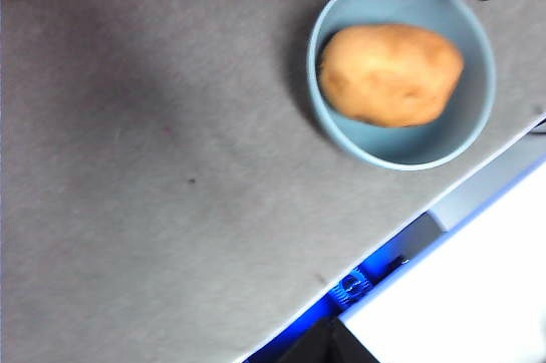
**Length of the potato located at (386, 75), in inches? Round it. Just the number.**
3

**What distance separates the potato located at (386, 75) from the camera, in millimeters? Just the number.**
278

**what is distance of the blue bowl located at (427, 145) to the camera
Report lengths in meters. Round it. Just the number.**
0.31

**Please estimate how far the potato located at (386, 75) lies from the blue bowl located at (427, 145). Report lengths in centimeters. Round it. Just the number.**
6

